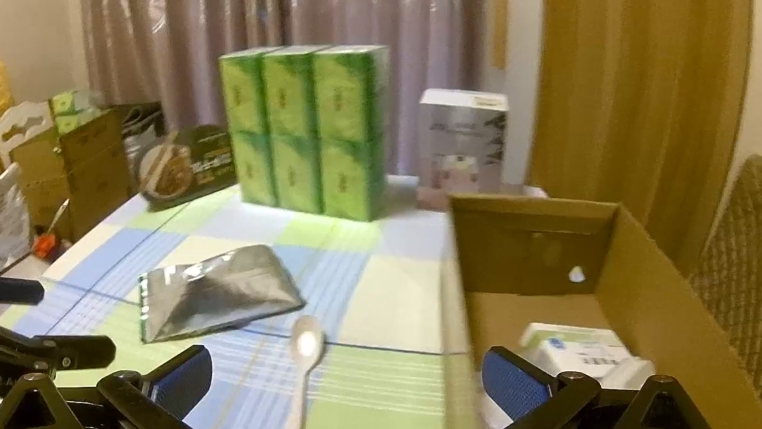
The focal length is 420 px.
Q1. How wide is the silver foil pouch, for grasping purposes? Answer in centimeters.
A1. I'd say 8 centimetres.

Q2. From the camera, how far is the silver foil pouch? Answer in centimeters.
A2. I'd say 44 centimetres.

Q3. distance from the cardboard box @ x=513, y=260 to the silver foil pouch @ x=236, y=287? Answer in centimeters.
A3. Around 31 centimetres, point to point.

